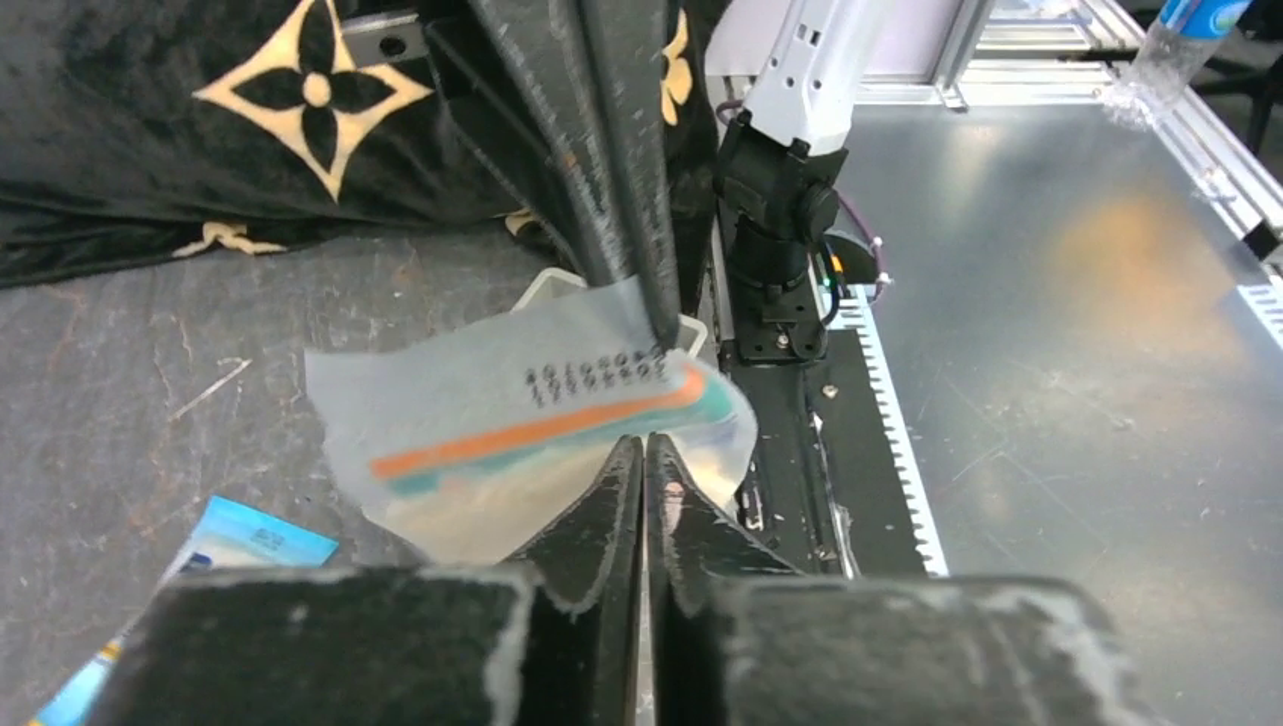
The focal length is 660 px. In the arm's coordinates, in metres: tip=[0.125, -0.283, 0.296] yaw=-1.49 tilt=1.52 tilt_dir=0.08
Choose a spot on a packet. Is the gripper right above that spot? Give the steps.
Packet: at (242, 537)
Going straight down, the gripper lands at: (643, 446)
Offset right in the picture ~ -0.267 m
Offset up in the picture ~ 0.089 m, ignoring height (the point only appears below the landing spot because of the viewpoint)
Picture right, in the arm's axes = (cos(yaw), sin(yaw)) = (cos(-1.49), sin(-1.49)) = (0.081, -0.997)
Picture up, in the arm's axes = (-sin(yaw), cos(yaw)) = (0.997, 0.081)
Move = offset right * picture right + offset up * picture up = -0.267 * (0.081, -0.997) + 0.089 * (0.997, 0.081) = (0.067, 0.273) m
Goal = tip + move = (0.125, -0.283) + (0.067, 0.273) = (0.192, -0.010) m
Distance to move = sqrt(0.067**2 + 0.273**2) = 0.281 m
Lined up (within 0.02 m)? 0.281 >= 0.02, so no
